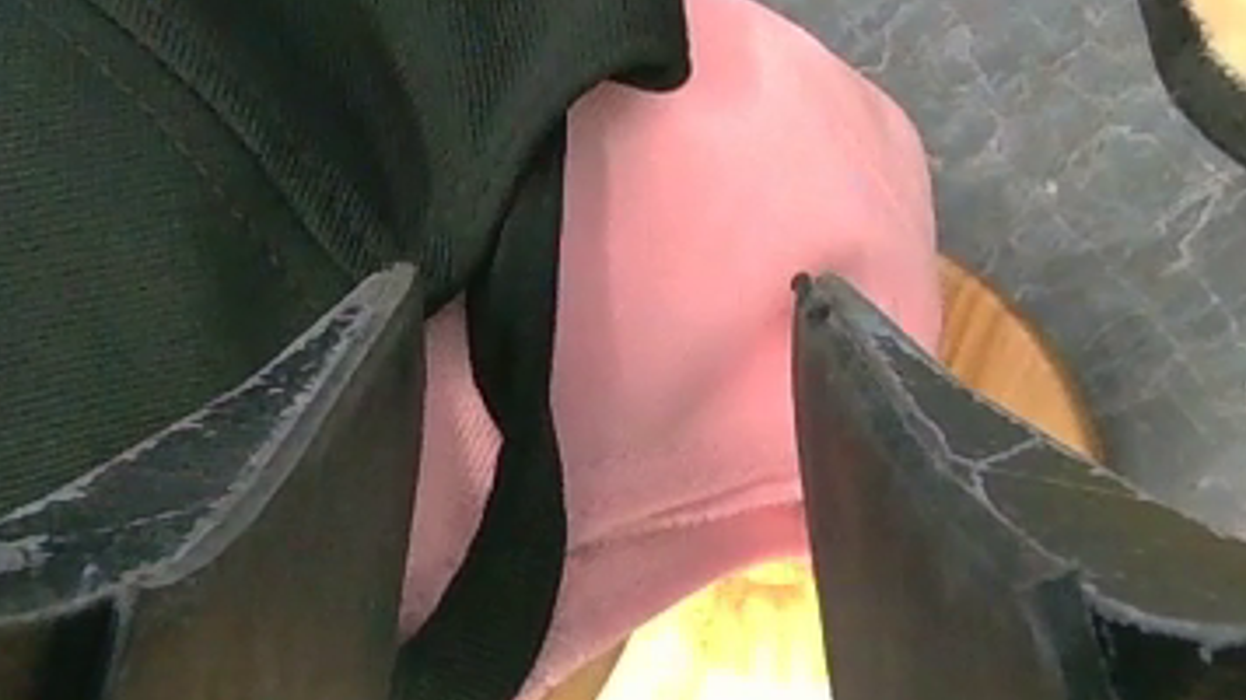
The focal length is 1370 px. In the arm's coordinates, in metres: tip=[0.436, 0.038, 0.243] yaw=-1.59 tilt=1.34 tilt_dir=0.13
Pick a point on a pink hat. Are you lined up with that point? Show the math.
Pink hat: pixel (736, 183)
Where the gripper would land, going straight down: (665, 352)
Gap right in the picture ≈ 0.006 m
Gap up in the picture ≈ 0.023 m
Picture right, in the arm's axes = (cos(yaw), sin(yaw)) = (cos(-1.59), sin(-1.59)) = (-0.019, -1.000)
Picture up, in the arm's axes = (-sin(yaw), cos(yaw)) = (1.000, -0.019)
Move = gap right × picture right + gap up × picture up = 0.006 × (-0.019, -1.000) + 0.023 × (1.000, -0.019) = (0.023, -0.006) m
Goal = tip + move = (0.436, 0.038) + (0.023, -0.006) = (0.459, 0.032) m
Distance to move = √(0.023² + (-0.006)²) = 0.024 m
Lined up (within 0.02 m)? 0.024 ≥ 0.02, so no
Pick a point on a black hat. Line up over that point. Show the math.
Black hat: pixel (159, 5)
Where the gripper would land, going straight down: (665, 352)
Gap right in the picture ≈ -0.041 m
Gap up in the picture ≈ 0.035 m
Picture right, in the arm's axes = (cos(yaw), sin(yaw)) = (cos(-1.59), sin(-1.59)) = (-0.019, -1.000)
Picture up, in the arm's axes = (-sin(yaw), cos(yaw)) = (1.000, -0.019)
Move = gap right × picture right + gap up × picture up = -0.041 × (-0.019, -1.000) + 0.035 × (1.000, -0.019) = (0.036, 0.040) m
Goal = tip + move = (0.436, 0.038) + (0.036, 0.040) = (0.472, 0.078) m
Distance to move = √(0.036² + 0.040²) = 0.054 m
Lined up already (within 0.02 m)? 0.054 ≥ 0.02, so no
